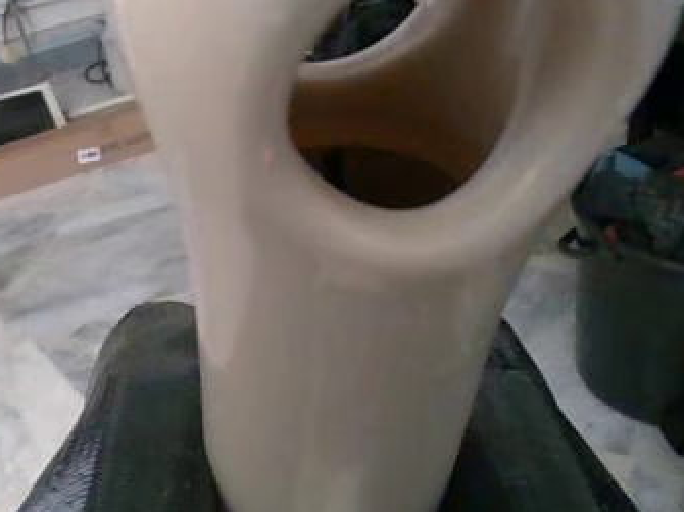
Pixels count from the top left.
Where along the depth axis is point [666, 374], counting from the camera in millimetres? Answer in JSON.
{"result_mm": 1019}
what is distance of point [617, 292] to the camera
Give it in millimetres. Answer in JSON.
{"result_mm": 990}
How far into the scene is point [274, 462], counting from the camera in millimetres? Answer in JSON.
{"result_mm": 62}
